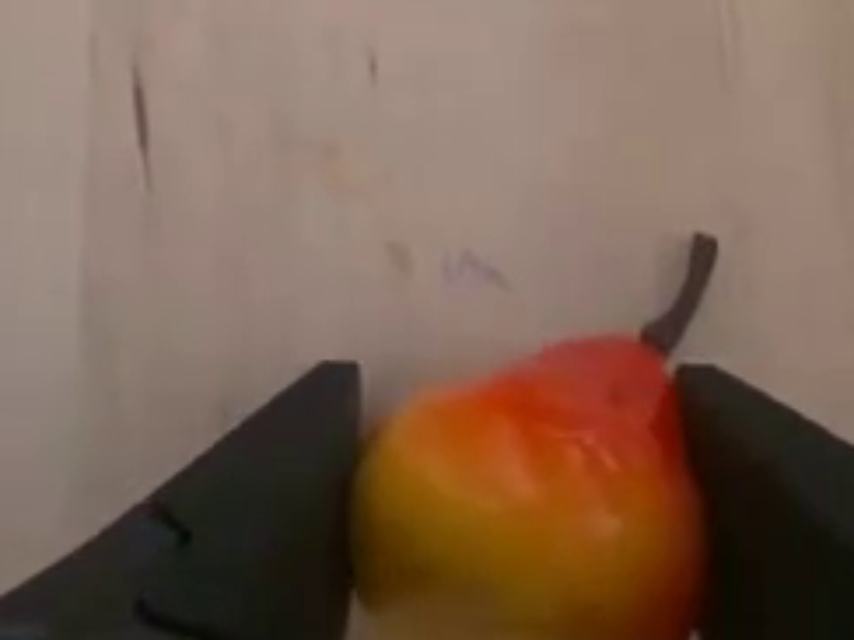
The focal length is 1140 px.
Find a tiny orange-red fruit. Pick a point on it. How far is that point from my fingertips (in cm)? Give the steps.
Where the fingertips would meet: at (536, 408), depth ≈ 10.9 cm
Tiny orange-red fruit: at (537, 522), depth ≈ 8.7 cm
Forward = object depth - fingertip depth = 8.7 - 10.9 = -2.2 cm
Right of the fingertips ≈ -0.2 cm
Down from the fingertips ≈ 0.5 cm
Total distance = √(forward² + right² + down²) = √((-2.2)² + (-0.2)² + 0.5²) = 2.3 cm
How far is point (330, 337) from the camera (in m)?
0.115
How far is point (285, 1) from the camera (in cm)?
12.2
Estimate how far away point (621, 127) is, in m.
0.122
